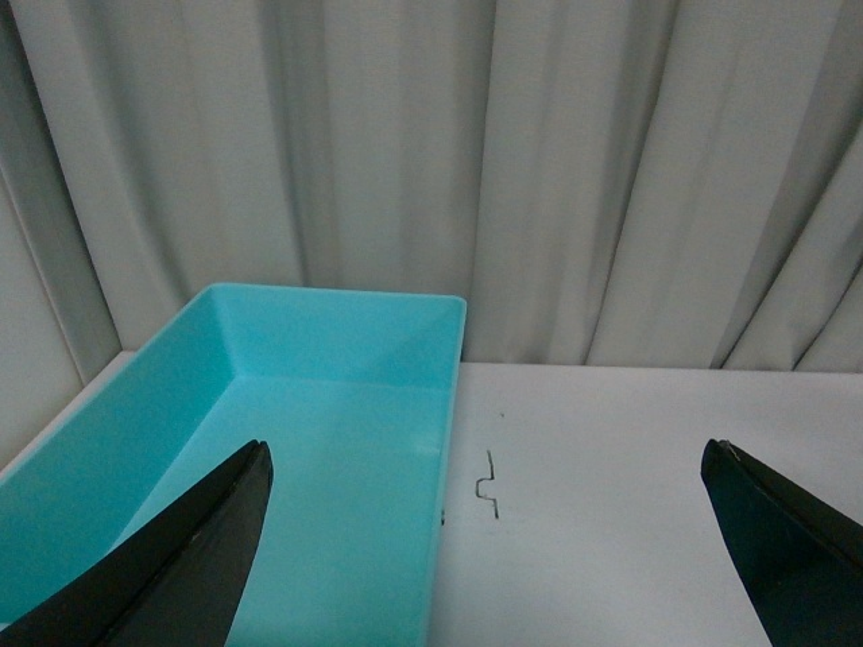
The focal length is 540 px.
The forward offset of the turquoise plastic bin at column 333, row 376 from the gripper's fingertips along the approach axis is 364 millimetres.
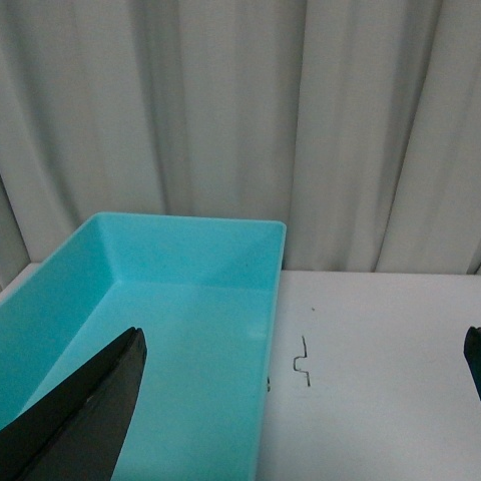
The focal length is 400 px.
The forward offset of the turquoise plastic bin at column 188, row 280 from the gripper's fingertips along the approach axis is 362 millimetres.
